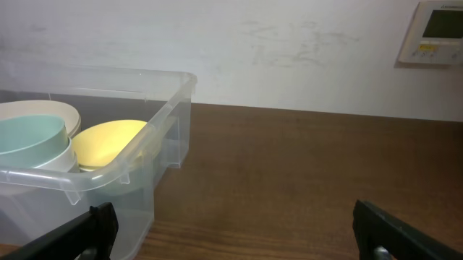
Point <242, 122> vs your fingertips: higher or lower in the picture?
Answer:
Higher.
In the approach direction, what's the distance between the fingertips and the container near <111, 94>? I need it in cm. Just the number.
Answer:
33.9
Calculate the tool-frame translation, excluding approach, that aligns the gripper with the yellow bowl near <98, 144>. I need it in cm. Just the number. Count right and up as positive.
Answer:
[-20.0, -9.6]
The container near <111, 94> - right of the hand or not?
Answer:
No.
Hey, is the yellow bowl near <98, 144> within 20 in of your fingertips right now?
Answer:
Yes.
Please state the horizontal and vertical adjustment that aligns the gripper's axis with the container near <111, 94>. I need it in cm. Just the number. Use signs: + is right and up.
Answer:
[-21.6, -4.7]
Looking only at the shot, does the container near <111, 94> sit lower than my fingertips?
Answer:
No.
